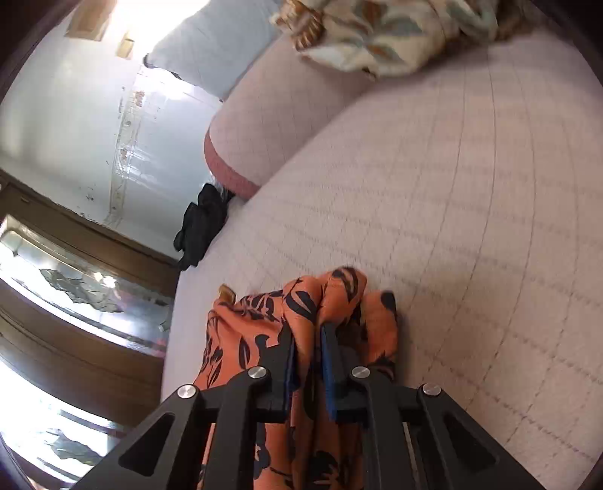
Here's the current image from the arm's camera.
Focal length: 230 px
The nearer to the camera, of the black cloth at (202, 226) and the point at (496, 221), is the point at (496, 221).
The z-distance from the camera to the point at (447, 100) is 6 inches.
The distance between the camera and the point at (166, 177) comes out to 35 inches.
The range from the camera to the point at (311, 292) is 5 inches.
The estimated depth of the point at (220, 203) from the camera is 25 inches.
In camera coordinates, the point at (403, 209) has a depth of 7 inches.
The camera is separated from the point at (501, 282) by 4 inches.
